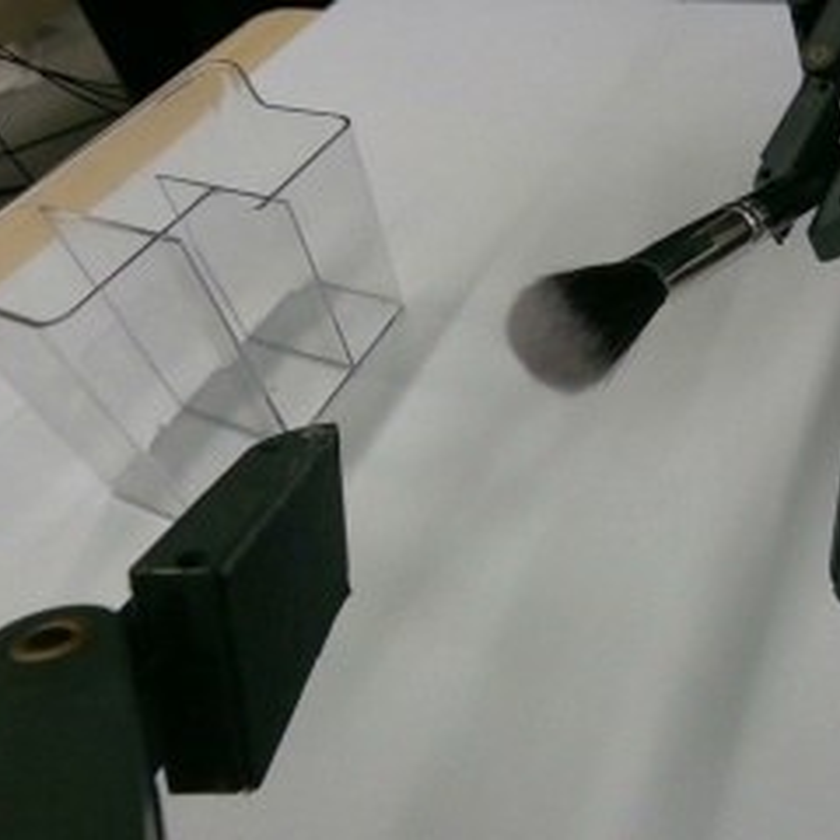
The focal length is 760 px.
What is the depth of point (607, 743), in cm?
20.7
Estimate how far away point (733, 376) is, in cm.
28.6
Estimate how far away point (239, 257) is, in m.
0.231
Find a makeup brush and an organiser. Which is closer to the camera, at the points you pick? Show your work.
Makeup brush: at (579, 313), depth ≈ 14.1 cm
Organiser: at (173, 288), depth ≈ 21.2 cm
Depths: 14.1 < 21.2
Closer: makeup brush
